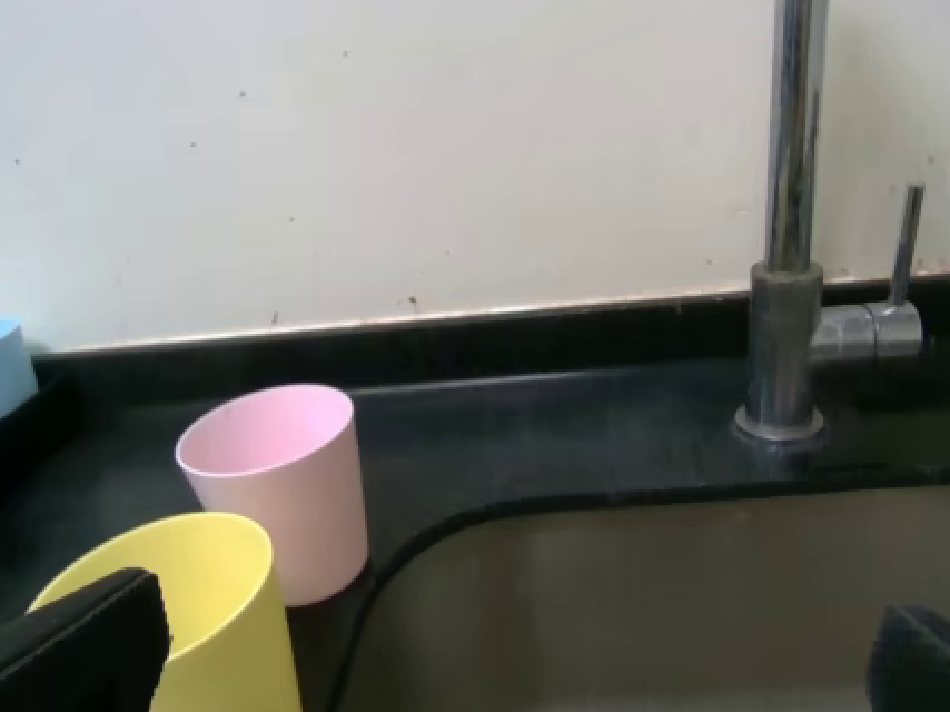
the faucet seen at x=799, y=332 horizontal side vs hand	Right
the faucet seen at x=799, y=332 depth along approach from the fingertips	28 centimeters
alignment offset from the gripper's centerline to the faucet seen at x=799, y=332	14 centimeters right, 9 centimeters down
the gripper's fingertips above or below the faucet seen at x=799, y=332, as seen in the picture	Below
